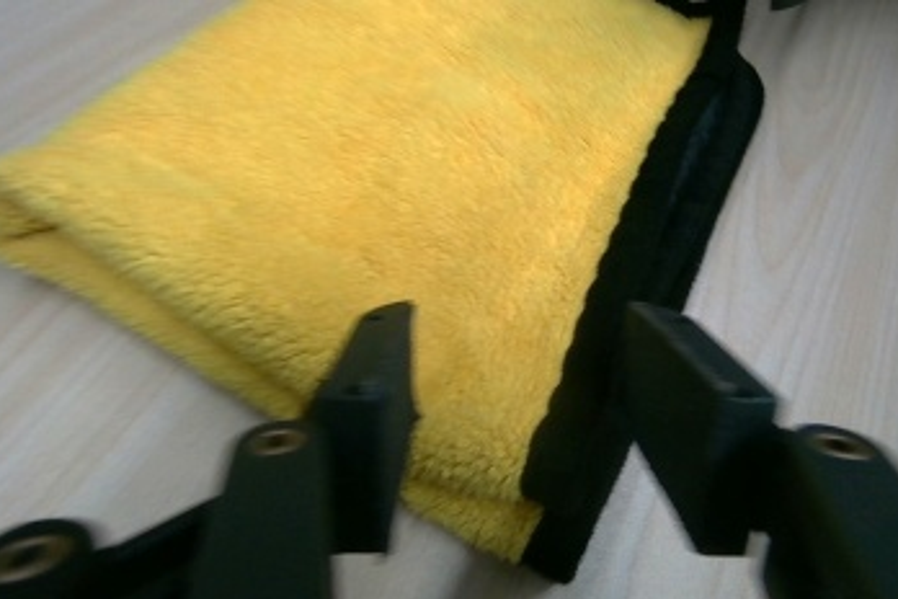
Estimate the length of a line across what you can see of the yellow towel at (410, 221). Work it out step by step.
Actual span ≈ 13.9 cm
Opposite edges: (85, 109), (590, 283)
Span in the image = √((590 − 85)² + (283 − 109)²) = 534 px
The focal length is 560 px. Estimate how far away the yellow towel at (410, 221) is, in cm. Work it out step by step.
Depth = focal length × actual span / span in the image = 560 × 13.9 / 534 = 14.6 cm
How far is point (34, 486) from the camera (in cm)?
11.3
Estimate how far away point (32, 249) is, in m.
0.130
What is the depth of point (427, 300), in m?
0.135
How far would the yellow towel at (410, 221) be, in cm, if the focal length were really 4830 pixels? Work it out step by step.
Depth = focal length × actual span / span in the image = 4830 × 13.9 / 534 = 125.7 cm
